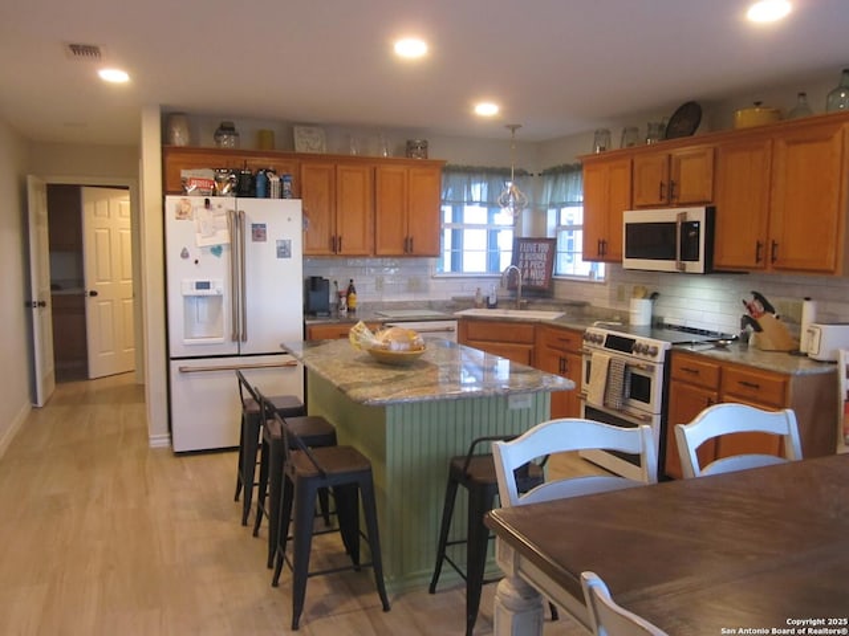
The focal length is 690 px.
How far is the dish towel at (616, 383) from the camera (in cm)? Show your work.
Edge pixels: (618, 358), (613, 409)
Actual span ≈ 31.7 cm
Span in pixels = sqrt((618 - 613)^2 + (409 - 358)^2) = 51 px
Distance from the camera = focal length * actual span / span in pixels = 690 * 31.7 / 51 = 428.9 cm
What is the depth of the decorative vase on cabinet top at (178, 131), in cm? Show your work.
Edge pixels: (178, 113), (178, 146)
Actual span ≈ 23.7 cm
Span in pixels = 146 - 113 = 33 px
Distance from the camera = focal length * actual span / span in pixels = 690 * 23.7 / 33 = 495.5 cm
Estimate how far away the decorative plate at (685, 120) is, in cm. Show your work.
Edge pixels: (685, 102), (684, 137)
Actual span ≈ 22.6 cm
Span in pixels = sqrt((685 - 684)^2 + (137 - 102)^2) = 35 px
Distance from the camera = focal length * actual span / span in pixels = 690 * 22.6 / 35 = 445.5 cm
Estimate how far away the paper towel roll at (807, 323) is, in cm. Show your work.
Edge pixels: (810, 297), (804, 354)
Actual span ≈ 30.6 cm
Span in pixels = sqrt((810 - 804)^2 + (354 - 297)^2) = 57 px
Distance from the camera = focal length * actual span / span in pixels = 690 * 30.6 / 57 = 370.4 cm
